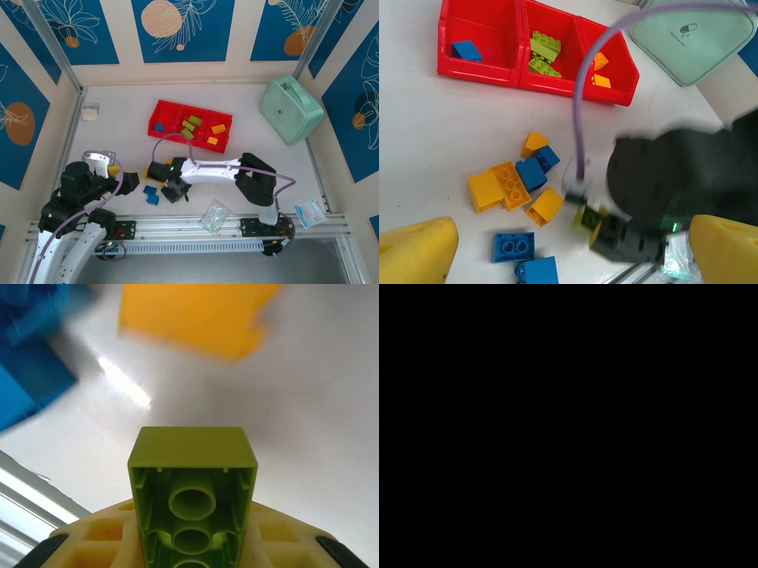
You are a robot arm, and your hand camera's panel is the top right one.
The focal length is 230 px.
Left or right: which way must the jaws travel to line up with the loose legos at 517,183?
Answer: Left
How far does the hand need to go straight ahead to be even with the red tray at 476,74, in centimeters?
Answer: Approx. 30 centimeters
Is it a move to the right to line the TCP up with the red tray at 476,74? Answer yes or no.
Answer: No
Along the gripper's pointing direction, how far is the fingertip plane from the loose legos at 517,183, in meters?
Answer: Approx. 0.19 meters
